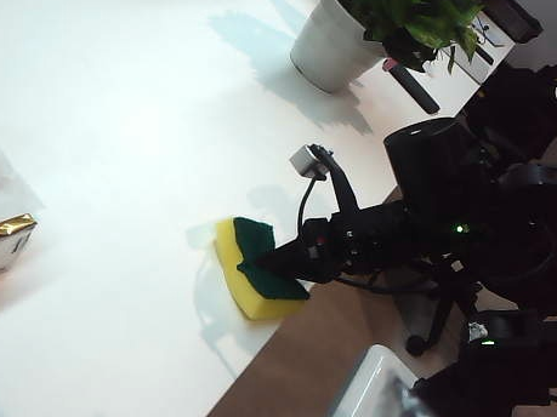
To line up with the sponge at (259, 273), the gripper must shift right.
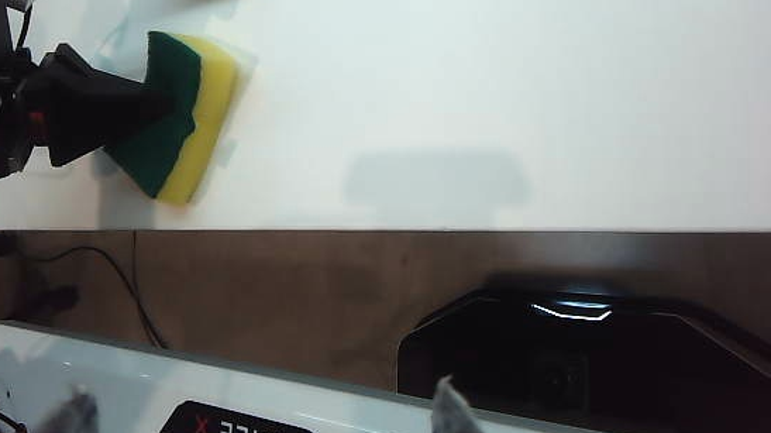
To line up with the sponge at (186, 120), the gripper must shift left.
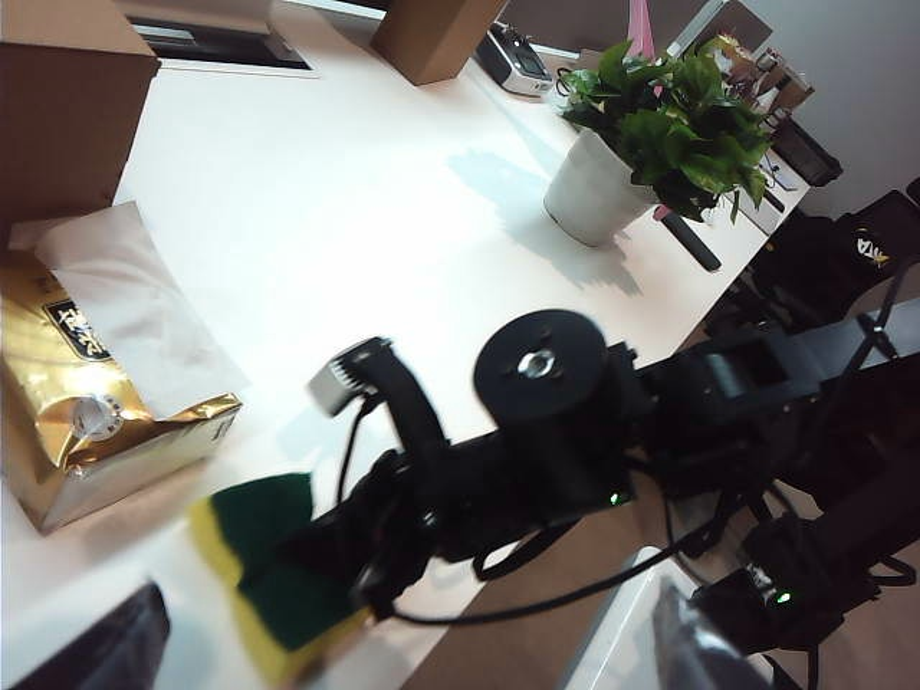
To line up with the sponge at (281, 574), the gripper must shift left.
